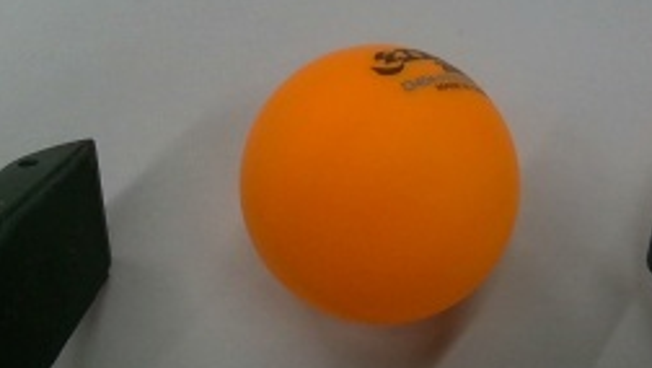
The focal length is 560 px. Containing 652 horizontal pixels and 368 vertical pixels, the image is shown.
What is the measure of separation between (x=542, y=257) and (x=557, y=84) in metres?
0.039

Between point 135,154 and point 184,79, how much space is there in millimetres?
19

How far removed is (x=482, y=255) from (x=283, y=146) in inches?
1.19

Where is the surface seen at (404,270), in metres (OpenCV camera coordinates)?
(0.010, 0.011, 0.072)

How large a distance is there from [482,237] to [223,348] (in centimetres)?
4.6

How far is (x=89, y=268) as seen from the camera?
0.084 metres

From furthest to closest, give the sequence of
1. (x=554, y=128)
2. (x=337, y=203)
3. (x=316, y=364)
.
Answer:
(x=554, y=128)
(x=316, y=364)
(x=337, y=203)

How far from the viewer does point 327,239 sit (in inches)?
2.81

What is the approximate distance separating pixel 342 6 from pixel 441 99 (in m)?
0.060

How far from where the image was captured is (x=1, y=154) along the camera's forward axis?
0.338 feet

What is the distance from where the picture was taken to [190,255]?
9.8cm

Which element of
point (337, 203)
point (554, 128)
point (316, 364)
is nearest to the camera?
point (337, 203)

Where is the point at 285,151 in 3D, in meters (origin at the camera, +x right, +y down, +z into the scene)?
(-0.005, -0.004, 0.072)

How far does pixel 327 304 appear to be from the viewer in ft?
0.256

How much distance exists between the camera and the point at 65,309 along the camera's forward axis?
7.5 centimetres

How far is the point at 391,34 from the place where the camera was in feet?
0.391

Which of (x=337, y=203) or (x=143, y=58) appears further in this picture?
(x=143, y=58)

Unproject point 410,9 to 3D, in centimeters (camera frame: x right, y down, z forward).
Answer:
(1.9, -3.9, 12.2)

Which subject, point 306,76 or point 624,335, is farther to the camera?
point 624,335

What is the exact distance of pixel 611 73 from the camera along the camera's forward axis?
0.390 ft

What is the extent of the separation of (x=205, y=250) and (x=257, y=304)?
0.043 feet

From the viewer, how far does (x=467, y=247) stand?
7.3 centimetres

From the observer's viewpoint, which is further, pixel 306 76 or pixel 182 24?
pixel 182 24
